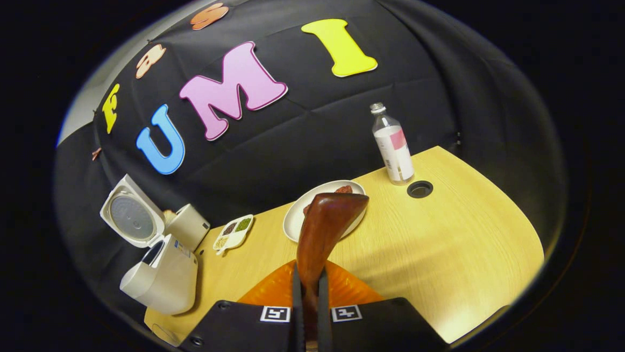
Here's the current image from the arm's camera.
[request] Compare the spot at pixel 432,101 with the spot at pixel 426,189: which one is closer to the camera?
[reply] The spot at pixel 426,189
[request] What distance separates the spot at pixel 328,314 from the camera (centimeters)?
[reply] 5.7 centimetres
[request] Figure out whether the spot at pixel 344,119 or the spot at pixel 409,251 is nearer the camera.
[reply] The spot at pixel 409,251
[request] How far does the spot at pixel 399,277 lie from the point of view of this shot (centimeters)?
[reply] 16.7 centimetres
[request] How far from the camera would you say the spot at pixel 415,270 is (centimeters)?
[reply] 16.3 centimetres
